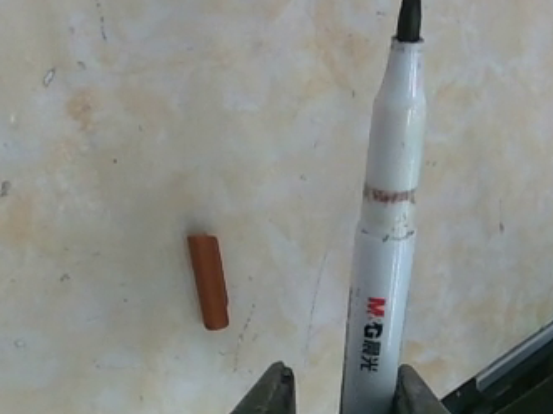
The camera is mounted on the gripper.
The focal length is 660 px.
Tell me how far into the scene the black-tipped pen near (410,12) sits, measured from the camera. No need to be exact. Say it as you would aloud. Four inches
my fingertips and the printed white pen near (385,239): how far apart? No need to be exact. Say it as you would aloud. Two inches
